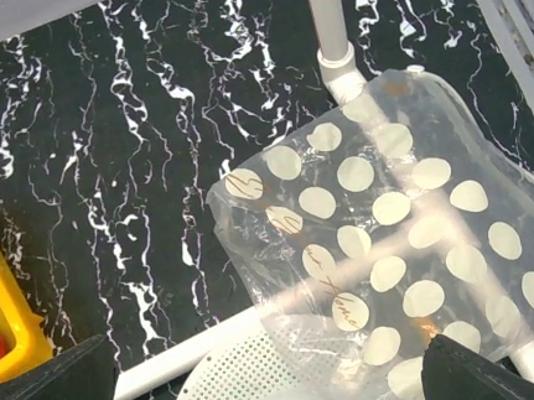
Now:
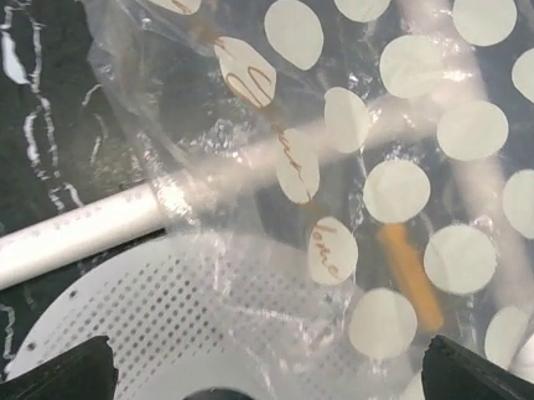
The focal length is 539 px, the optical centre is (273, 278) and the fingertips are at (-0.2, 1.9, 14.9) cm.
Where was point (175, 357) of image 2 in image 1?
[266, 392]
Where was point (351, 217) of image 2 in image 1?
[362, 292]
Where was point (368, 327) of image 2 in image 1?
[374, 349]
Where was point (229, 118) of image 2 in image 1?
[275, 241]
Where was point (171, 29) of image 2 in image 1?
[245, 205]
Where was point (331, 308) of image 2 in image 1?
[353, 345]
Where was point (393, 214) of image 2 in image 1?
[386, 286]
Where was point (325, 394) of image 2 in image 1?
out of view
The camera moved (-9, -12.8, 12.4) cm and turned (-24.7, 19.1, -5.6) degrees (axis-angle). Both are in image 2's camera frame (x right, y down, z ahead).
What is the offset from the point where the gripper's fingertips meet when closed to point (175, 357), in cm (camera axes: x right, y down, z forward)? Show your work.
In image 1: (266, 392)
Lens distortion: small
With the camera's turn undone = (266, 392) rotated by (24.7, -19.1, 5.6) degrees = (75, 143)
Shift in y = 143 − 357 = -214 px
Pixels from centre = 143 − 278 = -135 px
Depth = (focal length × move down − pixels from centre × move ahead) ÷ shift = (539 × (-12.8) − (-135) × 12.4) ÷ (-214) = (-6899.2 − (-1674)) ÷ (-214) = -5225.2 ÷ (-214) = 24.4 cm
Right of the camera = (x − centre x) × depth ÷ focal length = (175 − 273) × 24.4 ÷ 539 = -4.4 cm
Down from the camera = (y − centre y) × depth ÷ focal length = (357 − 278) × 24.4 ÷ 539 = 3.6 cm
From the fingertips = (right, down, depth) − fingertips = (-4.4, 3.6, 24.4) − (-0.2, 1.9, 14.9) = (-4.2, 1.7, 9.5) cm
Between the fingers? no
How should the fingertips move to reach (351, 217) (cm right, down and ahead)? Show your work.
In image 1: (362, 292)
Lens distortion: small
With the camera's turn undone = (362, 292) rotated by (24.7, -19.1, 5.6) degrees = (188, 45)
Shift in y = 45 − 217 = -172 px
Pixels from centre = 45 − 278 = -233 px
Depth = (focal length × move down − pixels from centre × move ahead) ÷ shift = (539 × (-12.8) − (-233) × 12.4) ÷ (-172) = (-6899.2 − (-2889.2)) ÷ (-172) = -4010 ÷ (-172) = 23.3 cm
Right of the camera = (x − centre x) × depth ÷ focal length = (351 − 273) × 23.3 ÷ 539 = 3.4 cm
Down from the camera = (y − centre y) × depth ÷ focal length = (217 − 278) × 23.3 ÷ 539 = -2.6 cm
From the fingertips = (right, down, depth) − fingertips = (3.4, -2.6, 23.3) − (-0.2, 1.9, 14.9) = (3.6, -4.5, 8.4) cm
Between the fingers? no
